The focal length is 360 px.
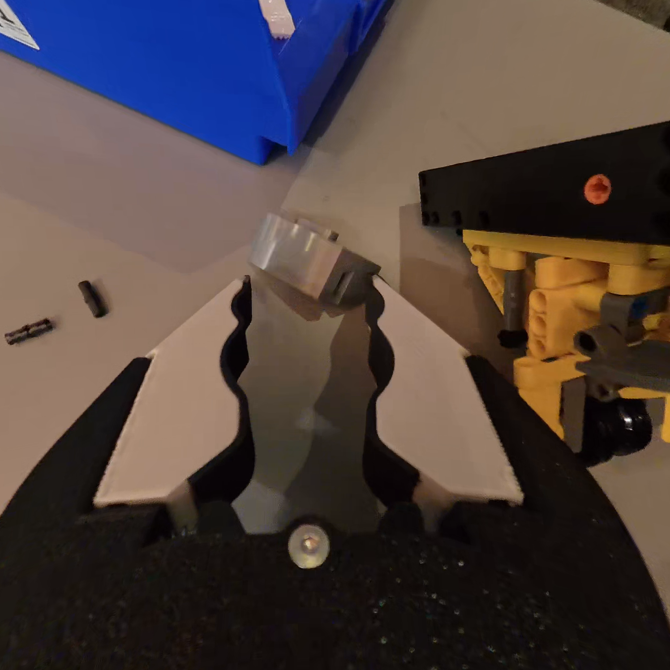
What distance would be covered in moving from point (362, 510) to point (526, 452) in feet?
0.29

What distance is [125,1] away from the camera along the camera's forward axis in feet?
0.34

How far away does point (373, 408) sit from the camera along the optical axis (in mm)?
81

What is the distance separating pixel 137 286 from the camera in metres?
0.15

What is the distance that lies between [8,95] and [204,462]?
0.706 ft

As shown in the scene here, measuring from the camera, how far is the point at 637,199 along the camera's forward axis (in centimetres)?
8.2

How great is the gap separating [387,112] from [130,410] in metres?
0.19

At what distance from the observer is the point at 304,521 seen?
142 millimetres

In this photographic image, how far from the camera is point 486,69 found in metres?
0.20

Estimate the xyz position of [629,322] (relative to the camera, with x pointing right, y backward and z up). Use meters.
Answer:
(0.076, -0.100, 0.004)

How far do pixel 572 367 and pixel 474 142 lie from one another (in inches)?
5.16

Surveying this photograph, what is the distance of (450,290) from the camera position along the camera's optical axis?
17.1cm

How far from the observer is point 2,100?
15.8cm

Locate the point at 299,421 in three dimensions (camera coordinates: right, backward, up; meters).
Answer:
(-0.015, -0.149, -0.035)

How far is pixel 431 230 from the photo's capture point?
176 mm

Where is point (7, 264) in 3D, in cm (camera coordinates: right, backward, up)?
(-14.1, -14.4, 3.0)

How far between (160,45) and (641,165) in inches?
5.68

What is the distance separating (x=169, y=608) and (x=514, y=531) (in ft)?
0.17
